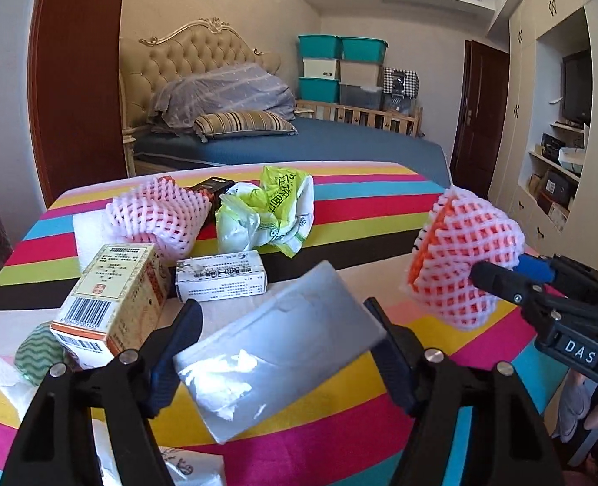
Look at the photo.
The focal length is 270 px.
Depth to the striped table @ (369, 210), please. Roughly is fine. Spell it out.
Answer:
Thirty-seven centimetres
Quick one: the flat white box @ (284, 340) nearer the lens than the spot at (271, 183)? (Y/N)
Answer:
Y
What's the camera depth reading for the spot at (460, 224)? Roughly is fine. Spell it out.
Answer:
Fifteen centimetres
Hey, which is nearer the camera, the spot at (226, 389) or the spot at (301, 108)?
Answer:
The spot at (226, 389)
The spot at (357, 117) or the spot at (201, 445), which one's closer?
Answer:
The spot at (201, 445)
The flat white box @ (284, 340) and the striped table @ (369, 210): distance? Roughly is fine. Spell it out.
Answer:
Thirty-two centimetres
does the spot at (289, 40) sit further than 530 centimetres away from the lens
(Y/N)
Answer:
N
